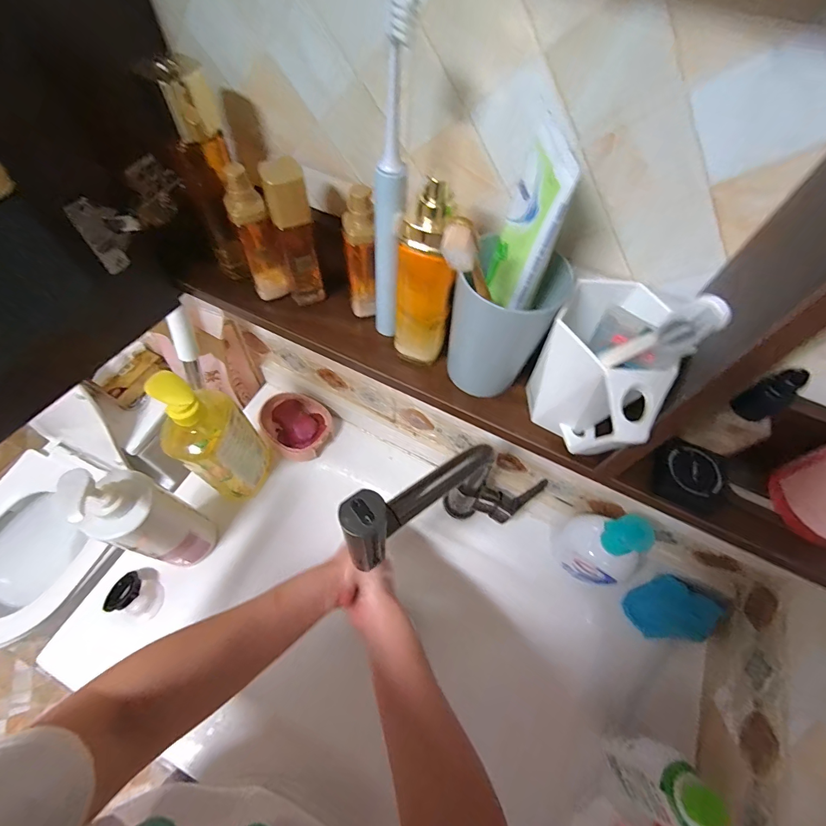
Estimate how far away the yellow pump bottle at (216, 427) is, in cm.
52.0
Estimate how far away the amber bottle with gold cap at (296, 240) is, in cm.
33.2
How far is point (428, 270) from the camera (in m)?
0.275
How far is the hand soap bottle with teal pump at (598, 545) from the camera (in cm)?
50.8
